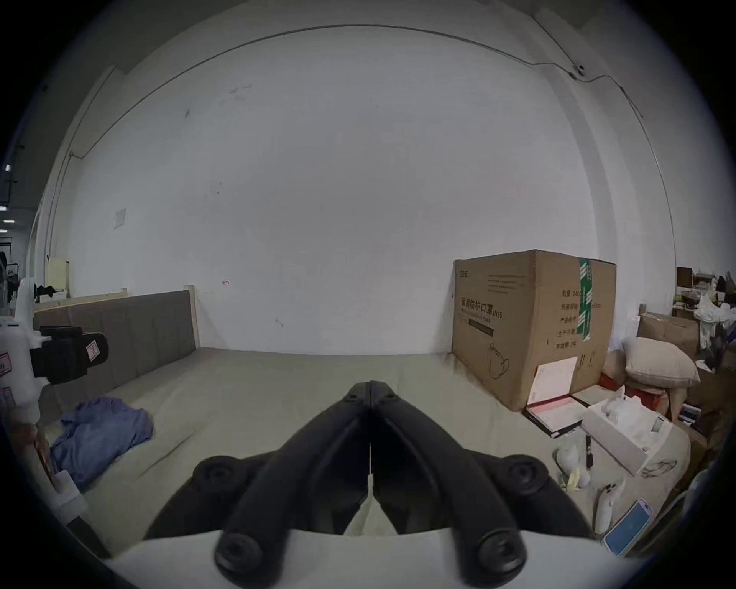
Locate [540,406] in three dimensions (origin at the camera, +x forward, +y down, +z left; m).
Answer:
(0.492, 0.357, -0.554)

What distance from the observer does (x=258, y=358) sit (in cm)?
99.3

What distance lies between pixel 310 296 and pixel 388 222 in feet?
1.787

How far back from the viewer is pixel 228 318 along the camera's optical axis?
43.01 inches

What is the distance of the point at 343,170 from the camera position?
103.2 cm

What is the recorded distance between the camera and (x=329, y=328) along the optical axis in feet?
3.635

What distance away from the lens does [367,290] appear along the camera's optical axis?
109.7cm

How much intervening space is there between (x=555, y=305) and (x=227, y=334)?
152.3 cm

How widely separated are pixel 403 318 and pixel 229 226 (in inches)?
43.60

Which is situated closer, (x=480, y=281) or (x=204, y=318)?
(x=480, y=281)

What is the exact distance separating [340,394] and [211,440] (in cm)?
44.4

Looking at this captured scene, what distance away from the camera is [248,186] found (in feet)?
3.369

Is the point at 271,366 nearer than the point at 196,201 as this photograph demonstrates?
Yes

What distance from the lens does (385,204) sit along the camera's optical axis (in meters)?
1.056

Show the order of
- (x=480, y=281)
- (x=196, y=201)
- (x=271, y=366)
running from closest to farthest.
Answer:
(x=480, y=281) < (x=271, y=366) < (x=196, y=201)

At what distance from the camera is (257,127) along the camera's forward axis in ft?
3.224

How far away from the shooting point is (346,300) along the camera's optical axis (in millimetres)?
1099

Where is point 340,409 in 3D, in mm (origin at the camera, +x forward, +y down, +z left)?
(86, 50, 12)

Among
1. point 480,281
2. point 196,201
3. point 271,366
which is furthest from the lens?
point 196,201

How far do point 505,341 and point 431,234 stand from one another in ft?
2.163

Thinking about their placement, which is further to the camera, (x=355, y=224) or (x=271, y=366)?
(x=355, y=224)

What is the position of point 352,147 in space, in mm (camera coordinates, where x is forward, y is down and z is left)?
(1016, -810, 87)

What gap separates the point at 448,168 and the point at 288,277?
106.2 centimetres
